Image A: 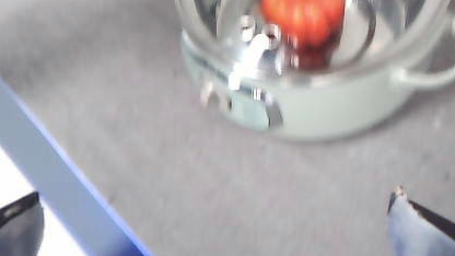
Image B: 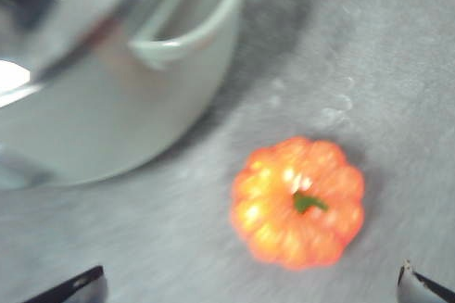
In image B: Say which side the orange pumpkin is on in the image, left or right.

right

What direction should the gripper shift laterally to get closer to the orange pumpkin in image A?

right

